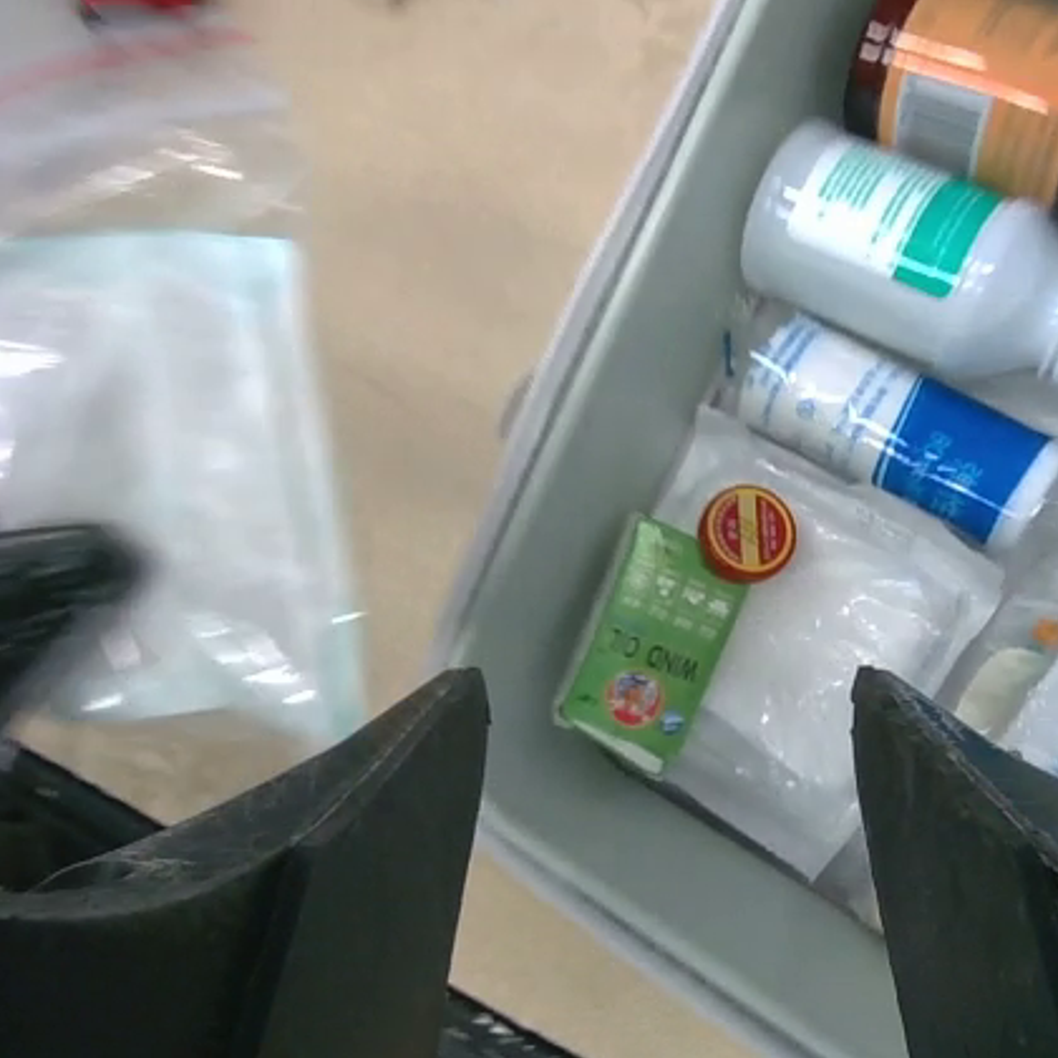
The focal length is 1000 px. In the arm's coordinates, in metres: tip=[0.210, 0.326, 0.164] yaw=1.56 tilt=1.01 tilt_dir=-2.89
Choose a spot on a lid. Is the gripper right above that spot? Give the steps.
Lid: at (746, 522)
Spot straight below the gripper: (868, 676)
Gap right in the picture ≈ -0.022 m
Gap up in the picture ≈ 0.041 m
Picture right, in the arm's axes = (cos(yaw), sin(yaw)) = (cos(1.56), sin(1.56)) = (0.011, 1.000)
Picture up, in the arm's axes = (-sin(yaw), cos(yaw)) = (-1.000, 0.011)
Move = gap right · picture right + gap up · picture up = -0.022 · (0.011, 1.000) + 0.041 · (-1.000, 0.011) = (-0.041, -0.022) m
Goal = tip + move = (0.210, 0.326) + (-0.041, -0.022) = (0.169, 0.304) m
Distance to move = √((-0.041)² + (-0.022)²) = 0.047 m
Lined up (within 0.02 m)? 0.047 ≥ 0.02, so no
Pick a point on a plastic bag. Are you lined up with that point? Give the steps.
Plastic bag: at (86, 280)
Spot straight below the gripper: (868, 676)
Gap right in the picture ≈ -0.089 m
Gap up in the picture ≈ 0.067 m
Picture right, in the arm's axes = (cos(yaw), sin(yaw)) = (cos(1.56), sin(1.56)) = (0.011, 1.000)
Picture up, in the arm's axes = (-sin(yaw), cos(yaw)) = (-1.000, 0.011)
Move = gap right · picture right + gap up · picture up = -0.089 · (0.011, 1.000) + 0.067 · (-1.000, 0.011) = (-0.068, -0.088) m
Goal = tip + move = (0.210, 0.326) + (-0.068, -0.088) = (0.142, 0.238) m
Distance to move = √((-0.068)² + (-0.088)²) = 0.111 m
Lined up (within 0.02 m)? 0.111 ≥ 0.02, so no
